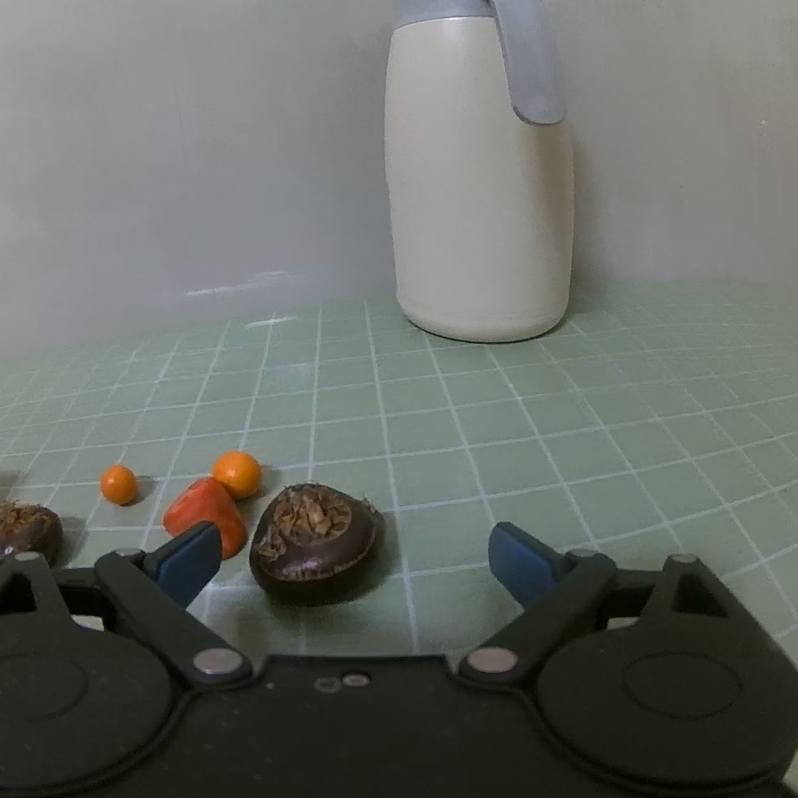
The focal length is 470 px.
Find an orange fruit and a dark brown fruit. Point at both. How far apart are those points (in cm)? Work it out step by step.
Orange fruit: at (237, 471), depth ~ 18.9 cm
Dark brown fruit: at (317, 538), depth ~ 14.3 cm
Difference across the image ~ 4.1 cm
Depth difference = 18.9 - 14.3 = 4.6 cm
Straight-line distance = sqrt(difference across the image**2 + depth difference**2) = sqrt(4.1**2 + 4.6**2) = 6.2 cm
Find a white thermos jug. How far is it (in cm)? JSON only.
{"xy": [477, 135], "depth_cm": 21.5}
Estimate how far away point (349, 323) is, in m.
0.34
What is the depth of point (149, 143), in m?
0.32
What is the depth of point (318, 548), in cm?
14.2
